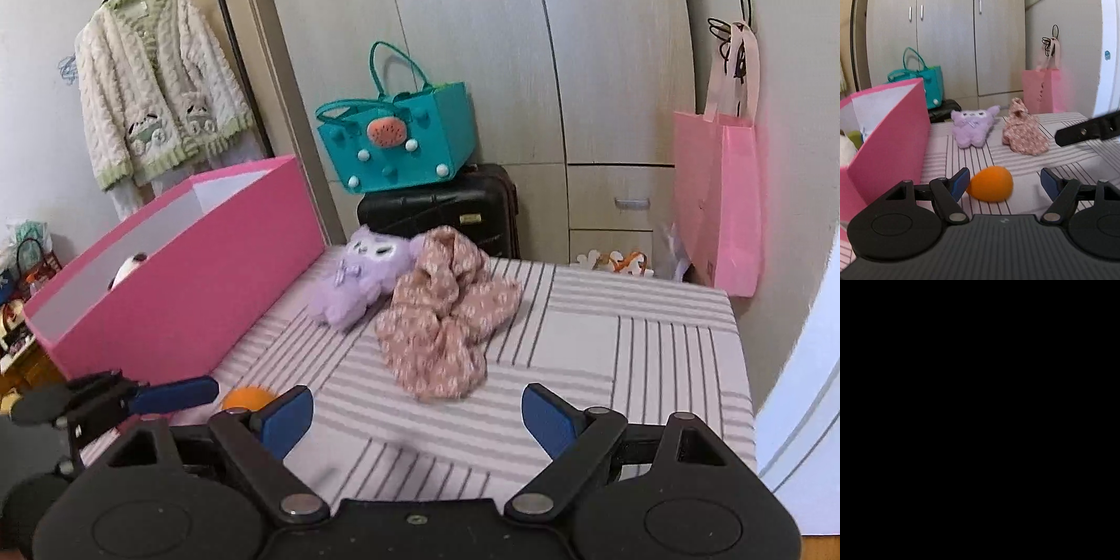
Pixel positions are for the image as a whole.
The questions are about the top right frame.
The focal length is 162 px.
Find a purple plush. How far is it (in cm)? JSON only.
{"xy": [971, 127], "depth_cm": 26.6}
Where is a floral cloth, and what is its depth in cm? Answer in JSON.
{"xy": [1024, 134], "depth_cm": 25.9}
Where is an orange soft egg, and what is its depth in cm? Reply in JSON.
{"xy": [990, 183], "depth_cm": 16.1}
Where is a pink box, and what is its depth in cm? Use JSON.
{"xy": [887, 137], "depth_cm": 11.4}
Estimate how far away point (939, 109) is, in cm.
78.8
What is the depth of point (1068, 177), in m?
0.206
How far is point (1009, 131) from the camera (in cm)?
26.1
